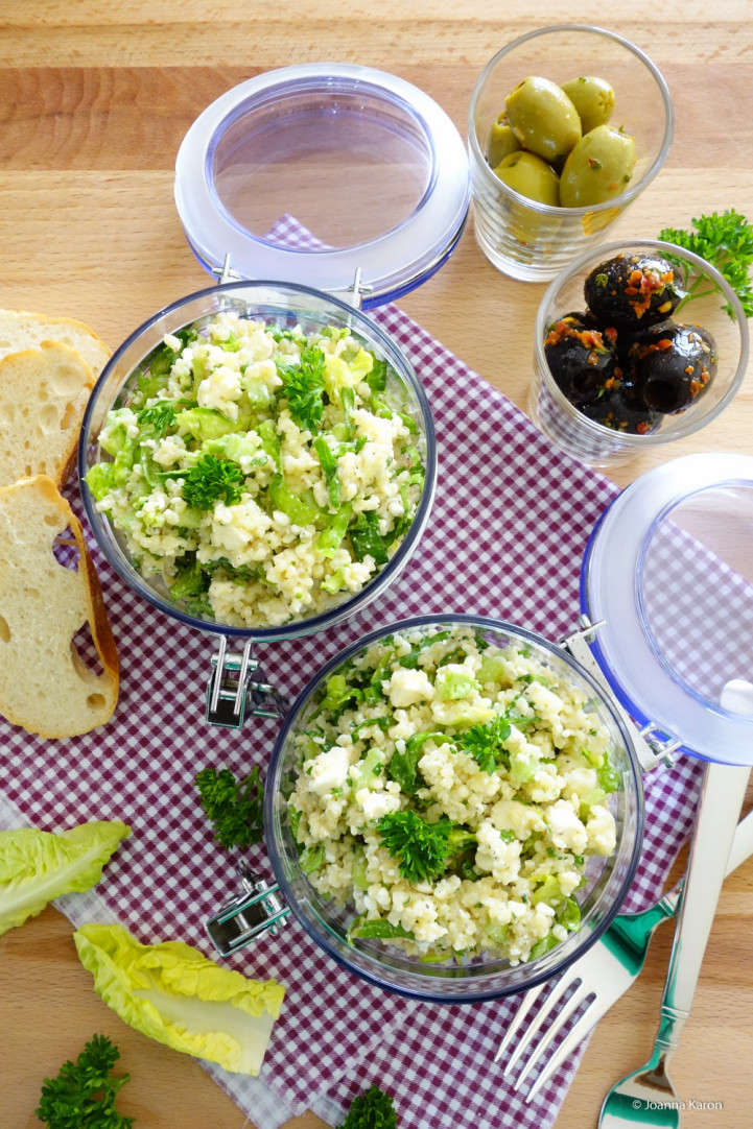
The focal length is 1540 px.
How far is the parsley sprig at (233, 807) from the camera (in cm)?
51.5
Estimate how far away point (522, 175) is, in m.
0.52
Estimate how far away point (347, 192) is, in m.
0.56
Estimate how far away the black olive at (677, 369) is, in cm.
50.4
